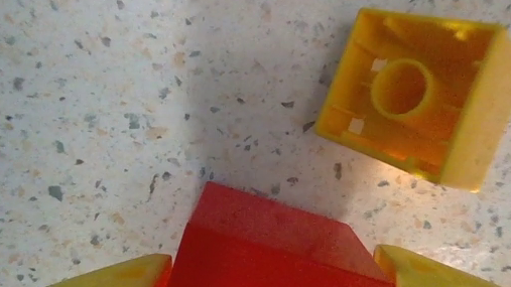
object width the yellow lego at (422, 95): 39 mm
the yellow lego at (422, 95) depth (from camera): 85 mm
